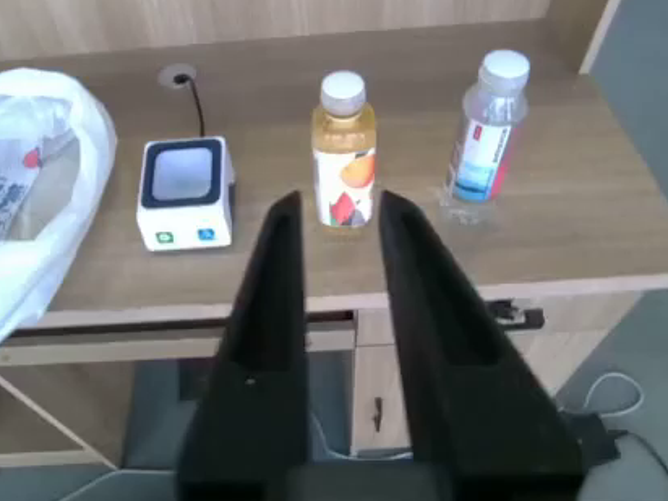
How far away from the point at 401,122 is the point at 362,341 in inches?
11.62

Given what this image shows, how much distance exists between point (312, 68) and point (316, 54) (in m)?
0.037

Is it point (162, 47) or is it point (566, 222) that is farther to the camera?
point (162, 47)

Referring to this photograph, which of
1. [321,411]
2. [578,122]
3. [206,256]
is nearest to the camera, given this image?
[206,256]

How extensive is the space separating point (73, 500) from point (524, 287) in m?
1.018

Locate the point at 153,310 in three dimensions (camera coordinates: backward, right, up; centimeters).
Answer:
(-54.4, -19.1, -6.3)

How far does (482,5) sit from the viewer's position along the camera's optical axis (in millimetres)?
821

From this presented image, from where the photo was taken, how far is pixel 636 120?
1761mm

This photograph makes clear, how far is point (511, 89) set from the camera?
1.500 ft

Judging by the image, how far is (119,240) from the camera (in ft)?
1.938

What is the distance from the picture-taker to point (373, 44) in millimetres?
815

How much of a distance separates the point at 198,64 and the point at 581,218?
57.4cm

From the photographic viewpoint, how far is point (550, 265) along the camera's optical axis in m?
0.580

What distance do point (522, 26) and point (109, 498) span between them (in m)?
1.176

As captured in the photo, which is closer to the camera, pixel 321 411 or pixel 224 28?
pixel 224 28

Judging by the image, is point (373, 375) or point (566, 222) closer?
point (566, 222)

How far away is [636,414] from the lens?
4.070 feet

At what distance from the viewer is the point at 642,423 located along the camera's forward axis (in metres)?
1.230

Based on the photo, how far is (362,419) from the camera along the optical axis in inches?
36.83

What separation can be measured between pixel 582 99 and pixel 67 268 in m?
0.694

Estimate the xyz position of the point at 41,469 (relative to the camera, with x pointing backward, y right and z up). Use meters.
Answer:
(-1.090, -0.628, -0.471)

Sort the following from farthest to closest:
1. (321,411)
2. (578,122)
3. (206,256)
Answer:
1. (321,411)
2. (578,122)
3. (206,256)

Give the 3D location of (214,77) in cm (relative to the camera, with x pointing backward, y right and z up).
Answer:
(-76.8, -17.8, 25.9)
